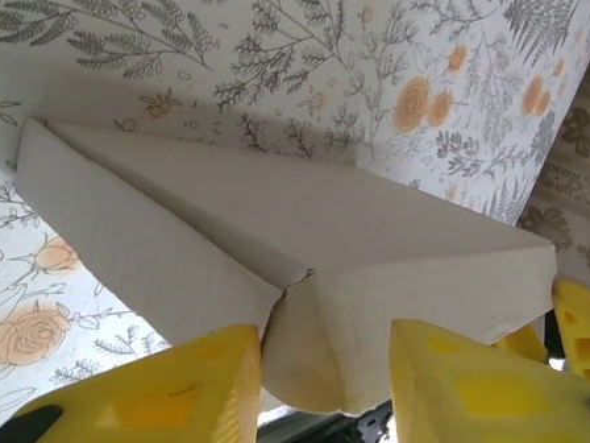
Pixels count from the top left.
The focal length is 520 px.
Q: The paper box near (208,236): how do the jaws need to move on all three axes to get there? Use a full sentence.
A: Expressed in the hand's own frame, the displacement to the paper box is 2.6 centimetres left, 0.7 centimetres up and 2.5 centimetres forward.
